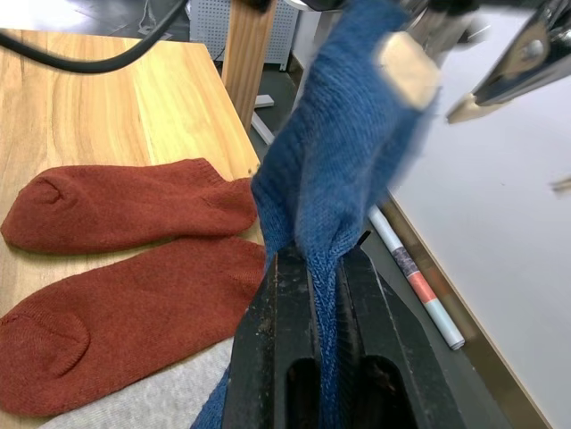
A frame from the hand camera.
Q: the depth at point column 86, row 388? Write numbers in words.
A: Nineteen centimetres
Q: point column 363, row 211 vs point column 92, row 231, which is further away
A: Point column 92, row 231
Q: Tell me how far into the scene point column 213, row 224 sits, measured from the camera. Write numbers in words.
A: Twenty-nine centimetres
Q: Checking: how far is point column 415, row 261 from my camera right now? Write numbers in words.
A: One hundred twenty-one centimetres
